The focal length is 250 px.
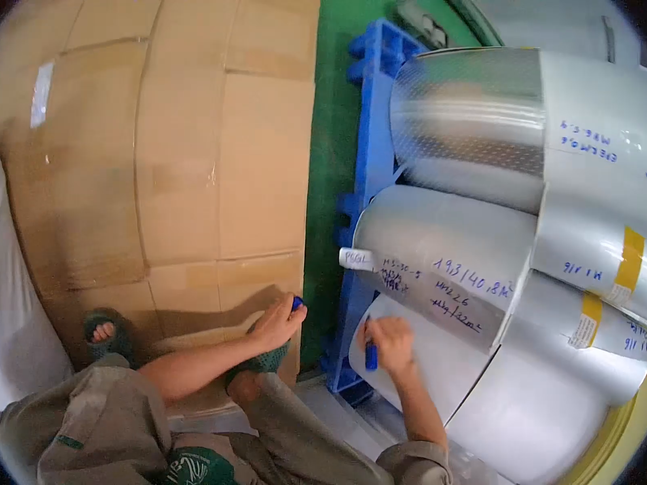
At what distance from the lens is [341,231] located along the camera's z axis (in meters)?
0.604

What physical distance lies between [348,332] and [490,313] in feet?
1.355

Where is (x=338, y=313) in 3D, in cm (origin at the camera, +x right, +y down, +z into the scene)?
(4.0, 19.1, 65.4)

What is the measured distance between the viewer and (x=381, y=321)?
0.397 m

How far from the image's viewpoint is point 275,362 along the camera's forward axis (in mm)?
467

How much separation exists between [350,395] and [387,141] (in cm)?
83.0

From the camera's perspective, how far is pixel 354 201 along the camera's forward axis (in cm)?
56.2

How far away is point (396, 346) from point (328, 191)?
402 millimetres

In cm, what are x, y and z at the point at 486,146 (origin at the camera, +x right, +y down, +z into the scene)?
(29.3, -17.2, 35.2)

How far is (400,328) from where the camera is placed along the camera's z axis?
0.392 metres

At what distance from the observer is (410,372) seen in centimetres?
37.2

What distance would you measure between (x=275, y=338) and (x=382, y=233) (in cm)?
27.5

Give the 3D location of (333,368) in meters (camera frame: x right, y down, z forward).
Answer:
(0.033, 0.389, 0.701)

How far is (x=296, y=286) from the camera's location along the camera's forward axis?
50.6 centimetres

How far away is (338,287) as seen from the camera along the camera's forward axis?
2.105ft

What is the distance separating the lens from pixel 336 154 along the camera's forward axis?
1.895 feet

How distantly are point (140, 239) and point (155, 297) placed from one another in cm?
11.3

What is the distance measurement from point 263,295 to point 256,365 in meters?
0.146
